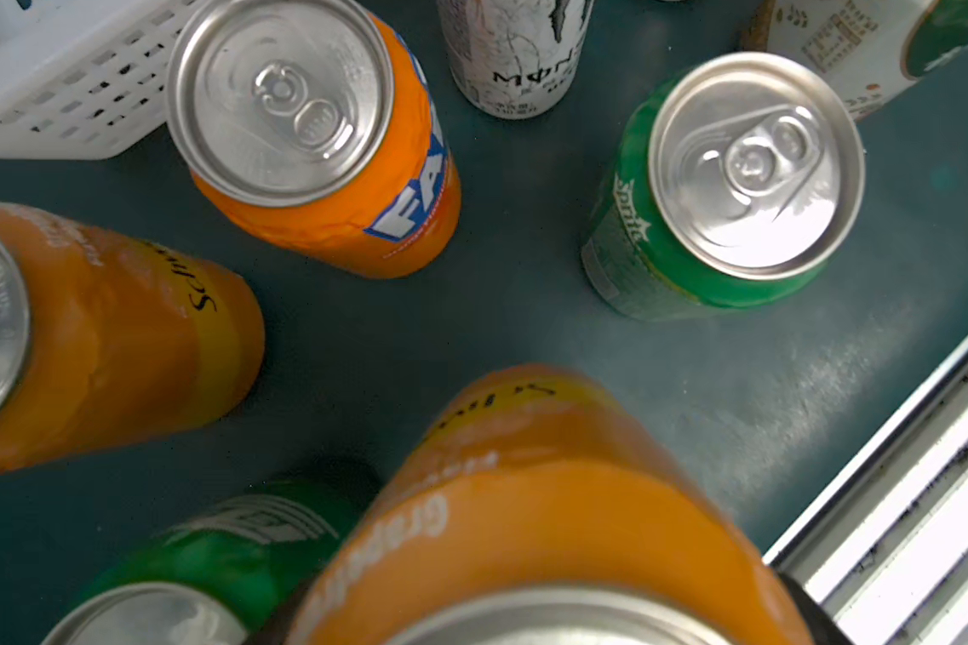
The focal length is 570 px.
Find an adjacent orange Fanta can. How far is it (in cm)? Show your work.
Position in the image: (304, 119)
Edge pixels: (276, 244), (362, 9)
Apparent size = √((362 - 276)² + (244 - 9)²) = 250 px
Real size ≈ 5.9 cm
Depth = focal length × real size / apparent size = 570 × 5.9 / 250 = 13.5 cm
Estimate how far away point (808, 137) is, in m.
0.14
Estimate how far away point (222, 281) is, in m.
0.21
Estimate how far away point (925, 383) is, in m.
0.25
